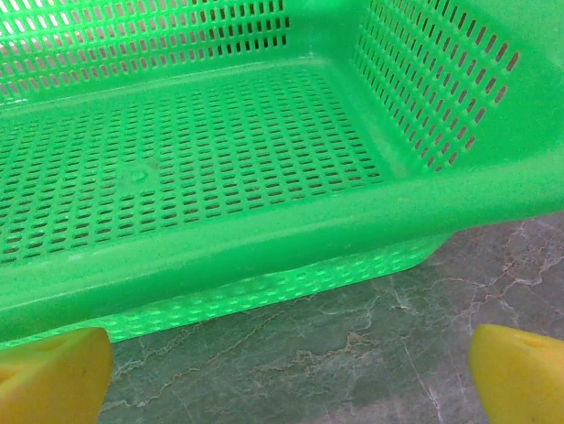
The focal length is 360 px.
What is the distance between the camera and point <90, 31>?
Point <90, 31> sits about 0.24 metres away.
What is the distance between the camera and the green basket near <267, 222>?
The green basket near <267, 222> sits about 0.07 metres away.
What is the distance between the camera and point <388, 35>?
Point <388, 35> sits about 0.21 metres away.
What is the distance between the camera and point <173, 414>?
Point <173, 414> sits about 0.14 metres away.
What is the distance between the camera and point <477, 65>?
Point <477, 65> sits about 0.15 metres away.
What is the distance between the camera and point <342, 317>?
Point <342, 317> sits about 0.16 metres away.
